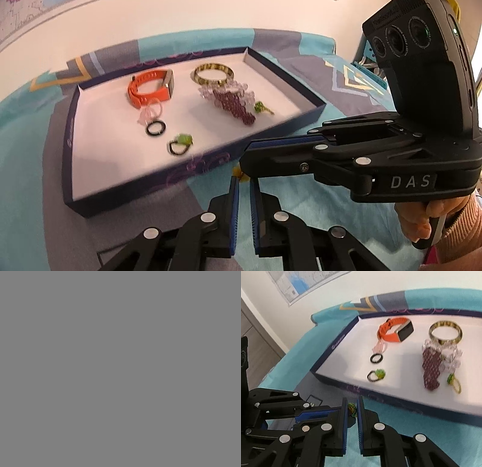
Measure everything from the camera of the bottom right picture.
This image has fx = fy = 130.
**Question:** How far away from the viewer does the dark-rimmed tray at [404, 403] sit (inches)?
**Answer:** The depth is 5 in.

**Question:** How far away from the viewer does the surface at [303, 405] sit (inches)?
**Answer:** The depth is 5 in.

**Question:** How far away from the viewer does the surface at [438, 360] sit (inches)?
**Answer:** The depth is 6 in.

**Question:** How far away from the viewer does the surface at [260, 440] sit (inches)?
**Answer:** The depth is 3 in.

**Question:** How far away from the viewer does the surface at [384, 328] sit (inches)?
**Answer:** The depth is 10 in.

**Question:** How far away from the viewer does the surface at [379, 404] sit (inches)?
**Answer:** The depth is 7 in.

